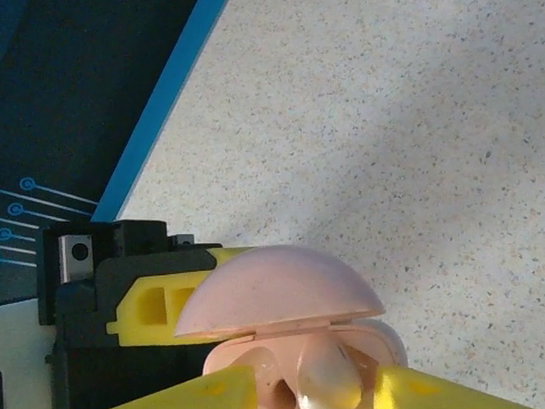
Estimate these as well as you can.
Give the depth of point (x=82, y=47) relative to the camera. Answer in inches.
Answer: 22.7 inches
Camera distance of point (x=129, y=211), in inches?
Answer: 23.3 inches
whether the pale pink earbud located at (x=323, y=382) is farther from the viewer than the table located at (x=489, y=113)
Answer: nope
